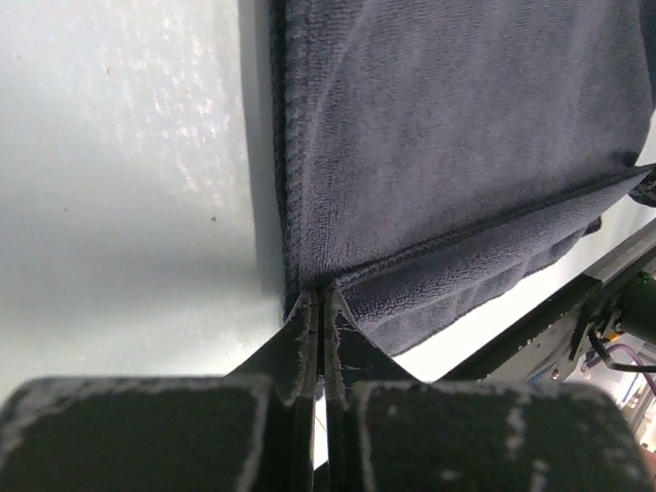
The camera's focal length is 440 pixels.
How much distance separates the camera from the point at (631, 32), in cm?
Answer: The point at (631, 32) sits about 23.4 cm away.
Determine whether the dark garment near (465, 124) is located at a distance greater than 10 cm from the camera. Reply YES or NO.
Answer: YES
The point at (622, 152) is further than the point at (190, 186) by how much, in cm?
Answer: About 17.0 cm.
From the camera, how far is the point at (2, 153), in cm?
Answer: 8.7 cm from the camera.
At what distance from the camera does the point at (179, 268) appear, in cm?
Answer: Approximately 12.3 cm.
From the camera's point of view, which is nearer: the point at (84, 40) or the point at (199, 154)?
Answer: Looks like the point at (84, 40).
